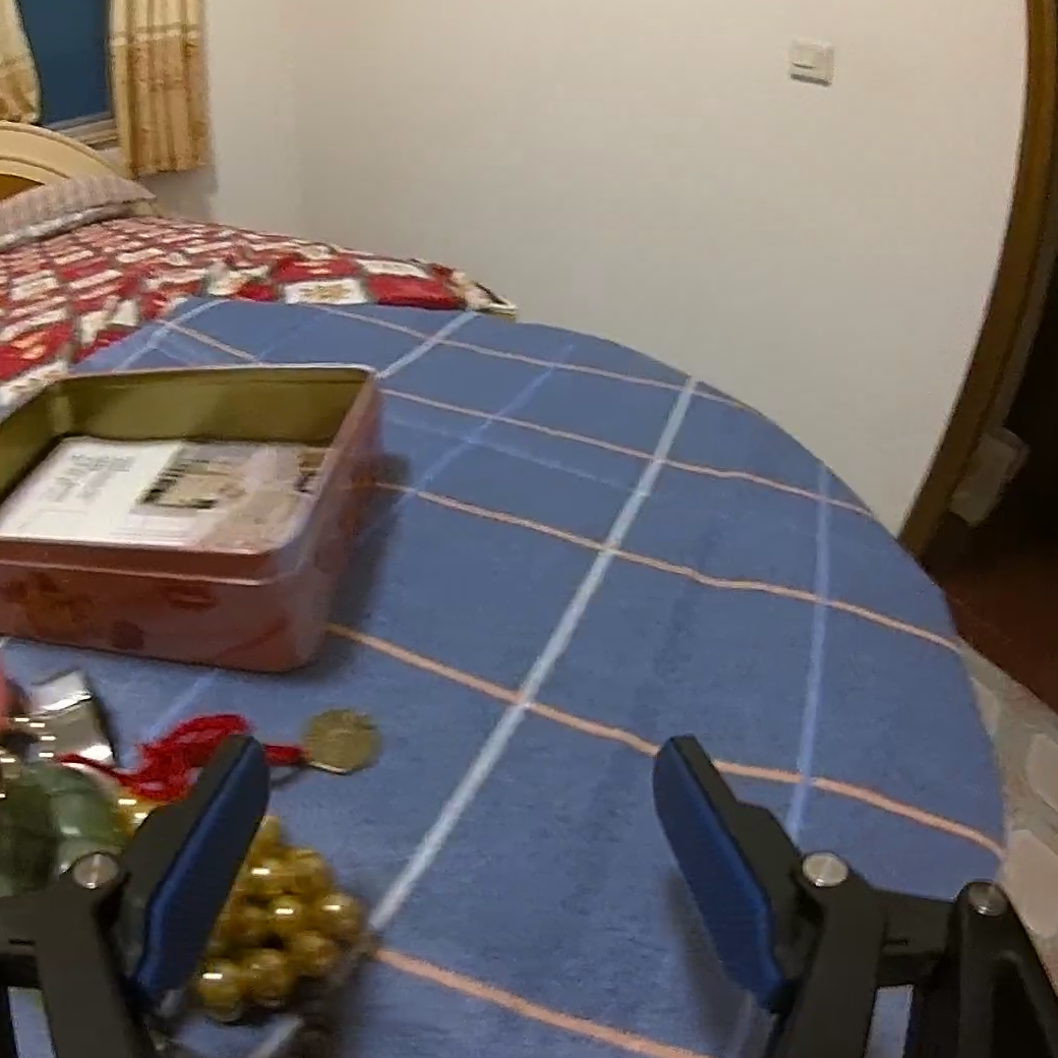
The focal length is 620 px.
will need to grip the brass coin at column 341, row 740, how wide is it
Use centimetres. 2.5
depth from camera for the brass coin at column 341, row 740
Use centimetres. 18.2
